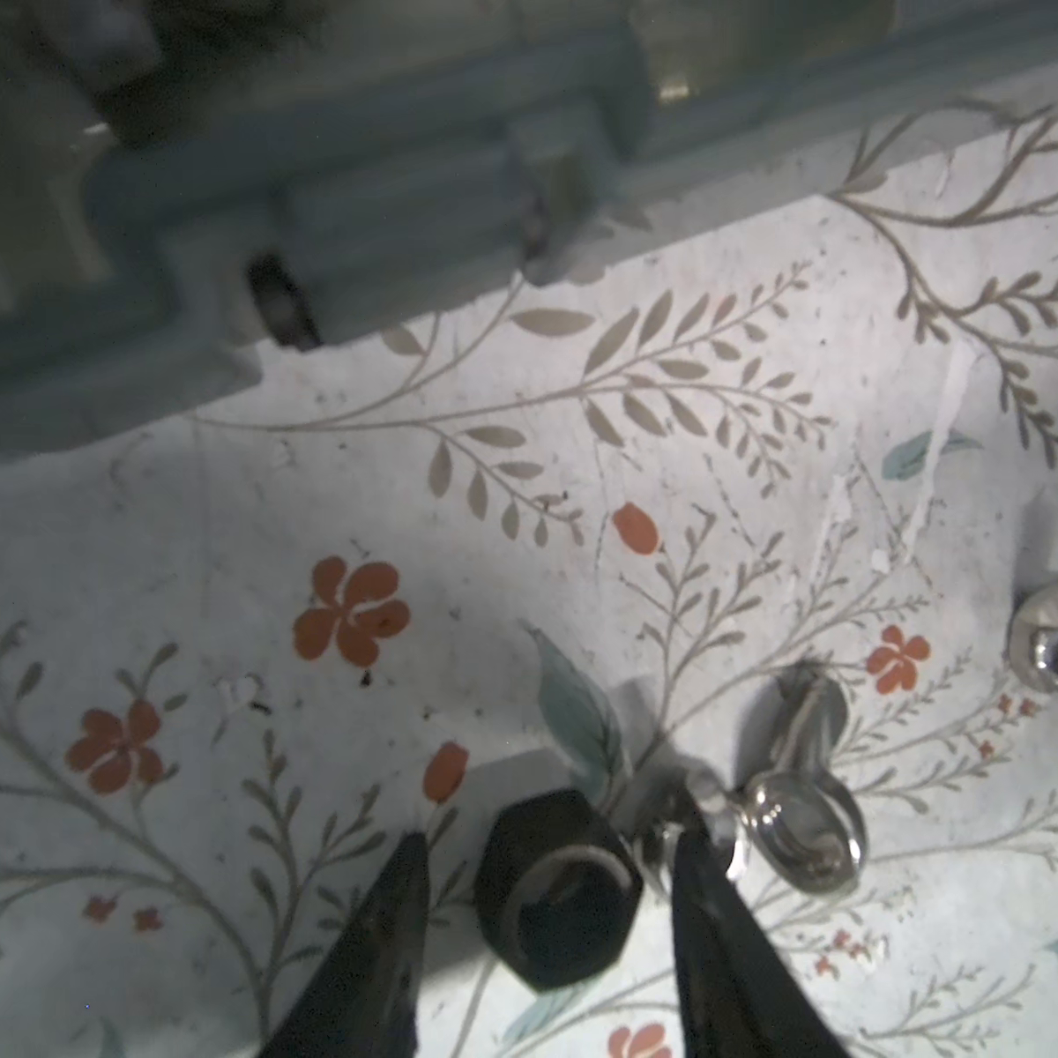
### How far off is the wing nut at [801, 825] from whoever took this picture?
10 centimetres

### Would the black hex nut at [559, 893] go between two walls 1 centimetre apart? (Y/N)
N

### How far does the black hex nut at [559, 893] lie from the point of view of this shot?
9 centimetres

